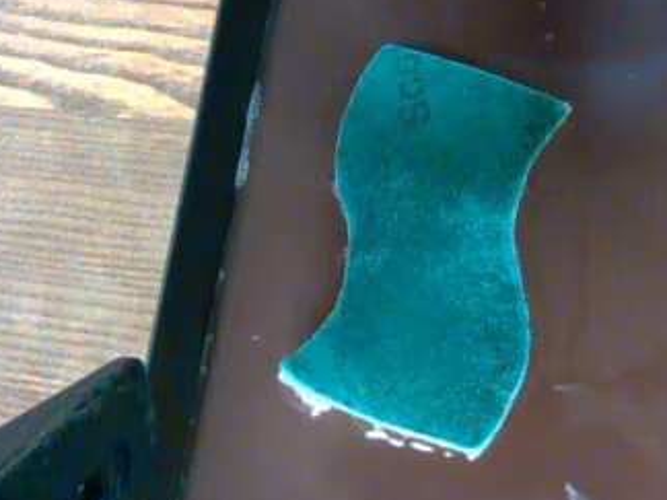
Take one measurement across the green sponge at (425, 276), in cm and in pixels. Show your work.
Real size ~ 11.4 cm
Endpoints: (387, 429), (478, 70)
Size in the image = sqrt((478 - 387)**2 + (429 - 70)**2) = 370 px
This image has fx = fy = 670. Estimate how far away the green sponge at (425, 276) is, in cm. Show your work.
Distance from the camera = focal length * real size / size in the image = 670 * 11.4 / 370 = 20.6 cm
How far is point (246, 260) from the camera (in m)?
0.23
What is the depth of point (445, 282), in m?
0.21
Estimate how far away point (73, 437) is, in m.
0.07
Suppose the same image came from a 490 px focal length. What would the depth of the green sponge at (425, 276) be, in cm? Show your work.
Distance from the camera = focal length * real size / size in the image = 490 * 11.4 / 370 = 15.1 cm
